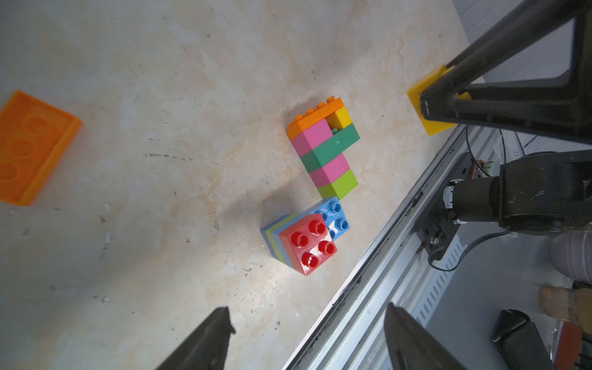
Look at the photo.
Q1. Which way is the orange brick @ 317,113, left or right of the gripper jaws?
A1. right

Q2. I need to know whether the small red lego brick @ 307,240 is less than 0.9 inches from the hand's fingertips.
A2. no

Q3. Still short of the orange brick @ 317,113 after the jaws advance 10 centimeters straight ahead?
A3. yes

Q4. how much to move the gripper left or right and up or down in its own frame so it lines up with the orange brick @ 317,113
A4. 0.6 inches to the right, 2.5 inches up

